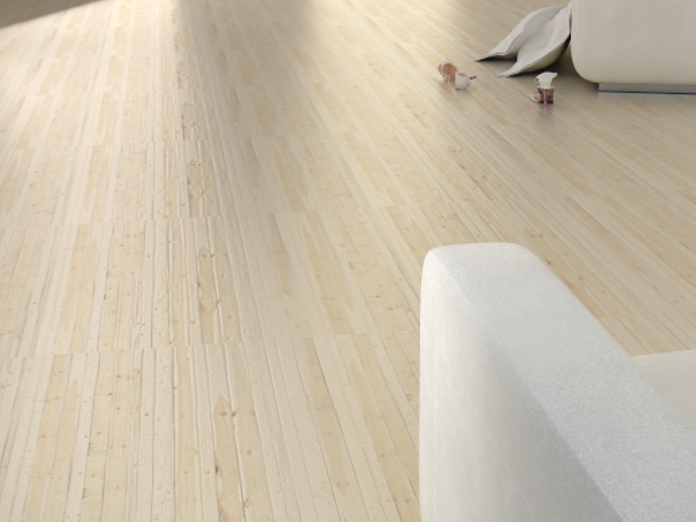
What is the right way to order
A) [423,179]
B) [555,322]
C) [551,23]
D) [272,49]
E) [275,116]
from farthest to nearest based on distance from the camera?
1. [272,49]
2. [551,23]
3. [275,116]
4. [423,179]
5. [555,322]

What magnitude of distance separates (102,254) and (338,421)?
1.13 metres

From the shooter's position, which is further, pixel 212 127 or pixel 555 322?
pixel 212 127

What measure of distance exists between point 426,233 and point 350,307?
1.85 ft

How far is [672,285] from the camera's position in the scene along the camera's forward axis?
2949mm

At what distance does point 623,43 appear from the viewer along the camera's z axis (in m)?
4.79

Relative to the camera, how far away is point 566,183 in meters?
3.76

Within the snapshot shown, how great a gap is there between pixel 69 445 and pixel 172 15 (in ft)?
17.3

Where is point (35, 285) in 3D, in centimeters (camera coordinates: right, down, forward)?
(-78, 6, 298)

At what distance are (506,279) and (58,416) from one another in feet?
3.95

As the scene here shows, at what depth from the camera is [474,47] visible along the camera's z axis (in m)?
5.98

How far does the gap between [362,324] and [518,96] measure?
7.98ft

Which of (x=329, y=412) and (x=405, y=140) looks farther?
(x=405, y=140)

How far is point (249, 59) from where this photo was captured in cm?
575

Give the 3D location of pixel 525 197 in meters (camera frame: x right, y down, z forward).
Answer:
(0.54, -0.20, 3.63)

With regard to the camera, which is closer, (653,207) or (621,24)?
(653,207)

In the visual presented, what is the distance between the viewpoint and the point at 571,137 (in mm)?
4283

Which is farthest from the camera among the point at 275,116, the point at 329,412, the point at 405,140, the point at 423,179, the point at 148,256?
the point at 275,116

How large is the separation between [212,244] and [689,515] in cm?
240

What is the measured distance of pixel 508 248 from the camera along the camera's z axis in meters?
1.56

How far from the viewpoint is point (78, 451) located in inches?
86.9

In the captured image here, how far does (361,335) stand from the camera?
2.68m

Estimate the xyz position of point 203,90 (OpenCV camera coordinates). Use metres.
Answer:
(-0.62, -0.74, 5.10)
